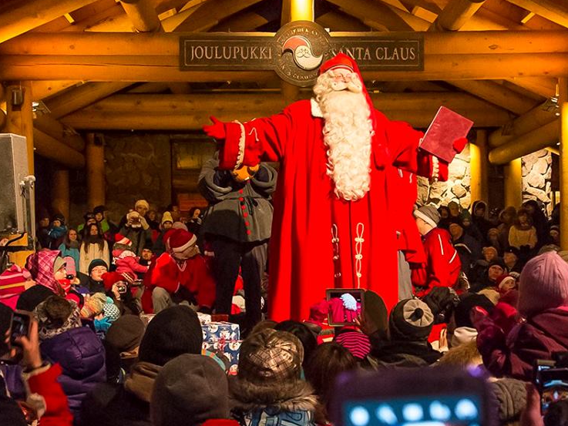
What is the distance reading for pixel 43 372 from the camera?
10.5 ft

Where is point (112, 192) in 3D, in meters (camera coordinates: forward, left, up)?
(18.61, 3.12, 0.35)

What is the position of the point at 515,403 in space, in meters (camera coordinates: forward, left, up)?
(2.84, -0.66, -0.55)

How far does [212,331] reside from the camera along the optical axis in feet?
21.0

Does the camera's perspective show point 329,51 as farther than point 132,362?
Yes

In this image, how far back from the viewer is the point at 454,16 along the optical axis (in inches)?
459

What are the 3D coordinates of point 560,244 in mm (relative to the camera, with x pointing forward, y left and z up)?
(12390, -3448, -396)

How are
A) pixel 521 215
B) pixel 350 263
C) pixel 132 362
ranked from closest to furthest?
pixel 132 362, pixel 350 263, pixel 521 215

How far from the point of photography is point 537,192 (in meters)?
17.7

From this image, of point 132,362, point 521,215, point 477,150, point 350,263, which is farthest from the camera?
point 477,150

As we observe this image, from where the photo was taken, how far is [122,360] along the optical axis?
16.1 feet

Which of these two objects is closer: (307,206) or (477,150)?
(307,206)

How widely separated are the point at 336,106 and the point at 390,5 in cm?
560

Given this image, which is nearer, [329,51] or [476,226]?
[329,51]

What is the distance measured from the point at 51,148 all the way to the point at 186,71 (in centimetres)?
493

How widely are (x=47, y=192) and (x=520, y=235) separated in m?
8.48

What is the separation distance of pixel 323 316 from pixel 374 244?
2.66m

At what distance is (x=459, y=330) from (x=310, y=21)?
6027 millimetres

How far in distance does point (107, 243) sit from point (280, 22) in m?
4.66

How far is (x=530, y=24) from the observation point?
40.3ft

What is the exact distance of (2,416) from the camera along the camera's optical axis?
2.17 metres

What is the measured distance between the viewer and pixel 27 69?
11923 mm

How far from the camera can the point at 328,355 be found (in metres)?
3.59
